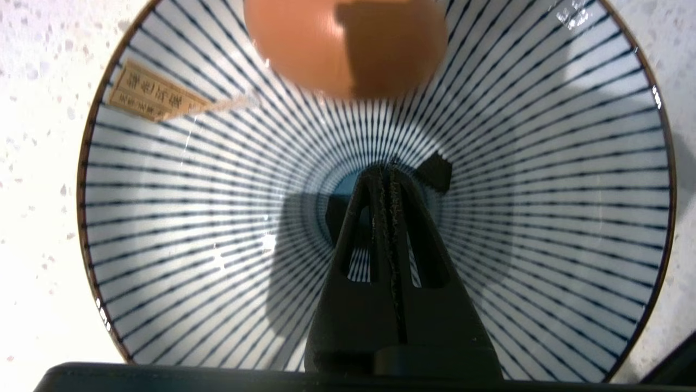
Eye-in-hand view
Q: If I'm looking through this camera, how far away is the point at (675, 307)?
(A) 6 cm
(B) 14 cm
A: B
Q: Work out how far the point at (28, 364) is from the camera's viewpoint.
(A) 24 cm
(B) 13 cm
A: B
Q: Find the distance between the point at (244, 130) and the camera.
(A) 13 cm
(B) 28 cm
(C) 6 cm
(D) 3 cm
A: A
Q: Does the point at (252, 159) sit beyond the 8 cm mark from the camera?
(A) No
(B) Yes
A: B
